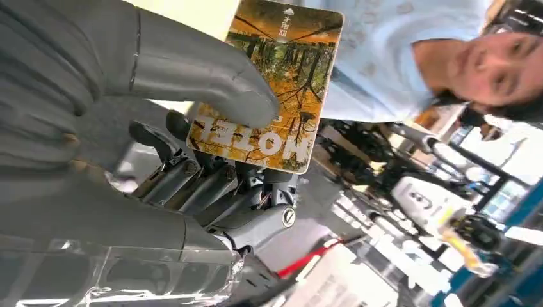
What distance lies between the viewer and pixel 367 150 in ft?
6.33

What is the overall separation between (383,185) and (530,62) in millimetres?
1424

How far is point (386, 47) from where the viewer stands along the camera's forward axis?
72.4 centimetres

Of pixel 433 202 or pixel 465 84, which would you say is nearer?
pixel 465 84

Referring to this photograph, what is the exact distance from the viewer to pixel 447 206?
157.3 centimetres

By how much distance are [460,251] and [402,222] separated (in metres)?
0.34

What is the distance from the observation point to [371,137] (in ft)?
6.26

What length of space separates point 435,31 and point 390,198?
130.7 cm

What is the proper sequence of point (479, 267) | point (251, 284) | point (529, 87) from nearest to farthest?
point (529, 87)
point (251, 284)
point (479, 267)

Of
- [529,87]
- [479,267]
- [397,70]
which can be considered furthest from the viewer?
[479,267]

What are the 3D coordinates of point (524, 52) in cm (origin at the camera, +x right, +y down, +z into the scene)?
(47.6, -19.5, 51.8)

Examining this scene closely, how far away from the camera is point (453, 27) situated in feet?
2.18

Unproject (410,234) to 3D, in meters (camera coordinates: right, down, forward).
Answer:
(0.889, 0.508, 1.766)

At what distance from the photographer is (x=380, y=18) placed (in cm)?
71.2

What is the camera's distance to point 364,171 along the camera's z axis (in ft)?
6.46

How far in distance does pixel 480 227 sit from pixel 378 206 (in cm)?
57.1

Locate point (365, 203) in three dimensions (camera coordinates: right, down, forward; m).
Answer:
(0.646, 0.336, 1.919)

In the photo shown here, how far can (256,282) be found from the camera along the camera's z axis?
110.4 cm

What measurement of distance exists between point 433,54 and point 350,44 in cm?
20.8

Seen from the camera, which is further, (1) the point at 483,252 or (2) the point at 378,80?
(1) the point at 483,252

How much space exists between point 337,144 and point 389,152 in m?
0.38

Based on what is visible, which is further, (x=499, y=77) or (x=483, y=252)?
(x=483, y=252)

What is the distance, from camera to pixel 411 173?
5.672 feet
